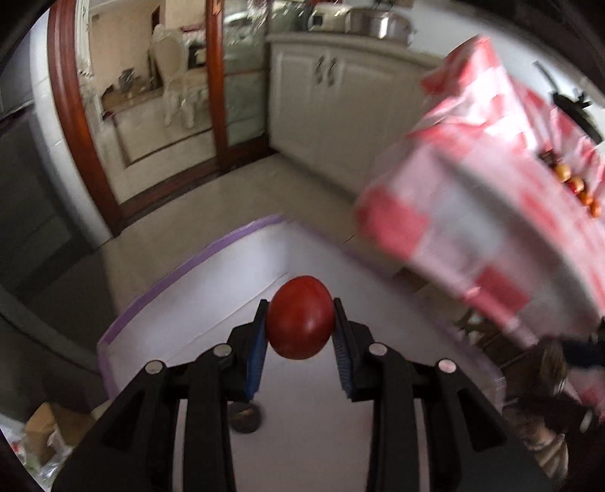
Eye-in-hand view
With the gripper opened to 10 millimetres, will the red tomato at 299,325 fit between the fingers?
no
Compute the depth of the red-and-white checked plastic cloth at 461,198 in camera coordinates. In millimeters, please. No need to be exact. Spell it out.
one hundred thirty-eight millimetres
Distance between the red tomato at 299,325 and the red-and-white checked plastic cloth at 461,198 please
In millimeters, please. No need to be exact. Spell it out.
one hundred forty-two millimetres
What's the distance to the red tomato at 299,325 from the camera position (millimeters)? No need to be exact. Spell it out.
ninety-six millimetres
